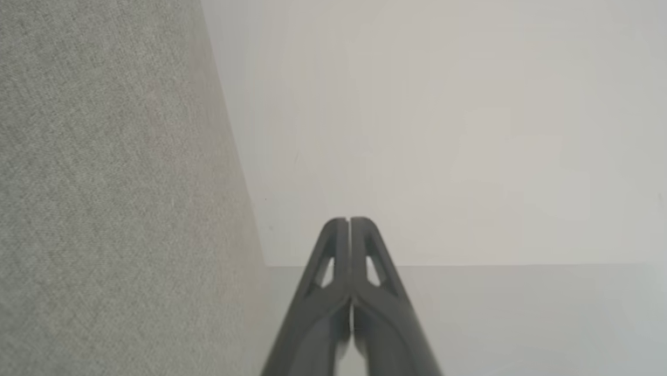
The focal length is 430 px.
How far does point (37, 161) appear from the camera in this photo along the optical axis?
0.577 ft

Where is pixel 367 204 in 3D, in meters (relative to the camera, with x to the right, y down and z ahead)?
(0.060, 0.027, 0.728)

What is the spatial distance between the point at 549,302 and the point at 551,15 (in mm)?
539

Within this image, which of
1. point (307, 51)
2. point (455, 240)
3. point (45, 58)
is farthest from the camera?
point (455, 240)

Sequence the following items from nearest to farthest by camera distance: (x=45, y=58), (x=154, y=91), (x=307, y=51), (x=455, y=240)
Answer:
(x=45, y=58) < (x=154, y=91) < (x=307, y=51) < (x=455, y=240)

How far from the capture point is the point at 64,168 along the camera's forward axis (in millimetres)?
191

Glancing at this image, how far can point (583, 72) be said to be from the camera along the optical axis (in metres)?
0.58

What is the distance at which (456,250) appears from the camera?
77.9cm

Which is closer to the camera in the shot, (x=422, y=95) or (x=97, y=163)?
(x=97, y=163)

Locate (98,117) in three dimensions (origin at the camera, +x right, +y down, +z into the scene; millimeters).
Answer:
(-115, -35, 214)

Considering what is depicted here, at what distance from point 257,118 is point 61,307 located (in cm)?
48.6

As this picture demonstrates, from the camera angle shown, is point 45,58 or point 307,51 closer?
point 45,58

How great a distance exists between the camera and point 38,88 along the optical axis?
17.7 centimetres

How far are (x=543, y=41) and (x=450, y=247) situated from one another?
0.38 meters

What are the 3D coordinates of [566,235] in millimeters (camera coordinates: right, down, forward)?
(394, 80, 698)

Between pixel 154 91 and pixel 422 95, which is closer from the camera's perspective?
pixel 154 91

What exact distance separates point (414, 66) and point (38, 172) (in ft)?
1.65

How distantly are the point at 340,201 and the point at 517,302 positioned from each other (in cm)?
41.0

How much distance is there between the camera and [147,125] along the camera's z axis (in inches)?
10.31

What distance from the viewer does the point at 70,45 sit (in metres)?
0.20

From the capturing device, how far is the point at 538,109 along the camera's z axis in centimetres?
61.3

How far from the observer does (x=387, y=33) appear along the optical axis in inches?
22.34

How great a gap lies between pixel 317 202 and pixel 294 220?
58mm
